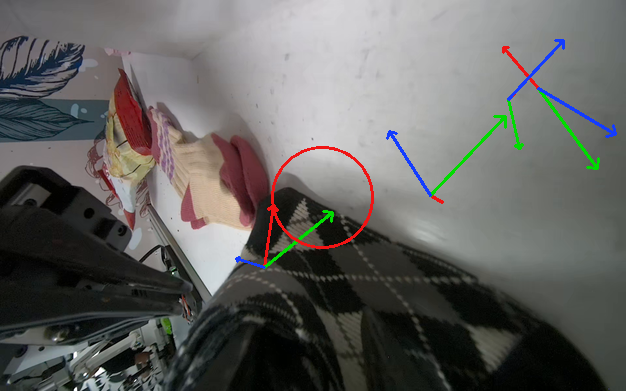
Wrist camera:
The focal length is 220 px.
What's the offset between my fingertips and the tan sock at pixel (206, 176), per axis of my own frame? Left: 103 millimeters, then up: 2 millimeters, then forward: 143 millimeters
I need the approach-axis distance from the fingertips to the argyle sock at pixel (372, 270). About 9 millimeters
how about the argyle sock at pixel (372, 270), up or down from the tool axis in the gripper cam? Up
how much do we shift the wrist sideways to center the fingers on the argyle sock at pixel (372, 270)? Right: 28 millimeters
